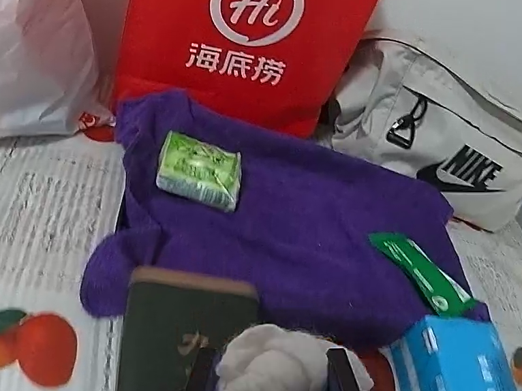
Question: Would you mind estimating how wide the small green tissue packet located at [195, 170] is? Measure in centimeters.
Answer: The small green tissue packet located at [195, 170] is approximately 7.2 cm in width.

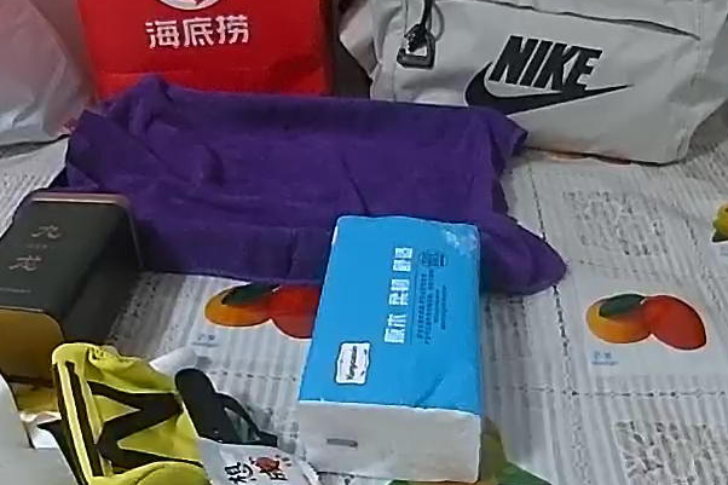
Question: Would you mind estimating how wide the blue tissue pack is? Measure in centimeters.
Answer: The blue tissue pack is approximately 8.4 cm in width.

